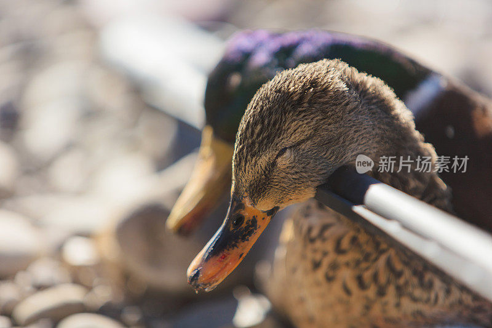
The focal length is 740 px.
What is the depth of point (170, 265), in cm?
39.3
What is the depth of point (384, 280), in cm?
30.4
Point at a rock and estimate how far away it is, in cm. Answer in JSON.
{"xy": [154, 249], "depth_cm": 39.5}
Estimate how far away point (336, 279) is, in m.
0.32
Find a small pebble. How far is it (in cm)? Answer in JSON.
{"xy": [50, 304], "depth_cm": 36.8}
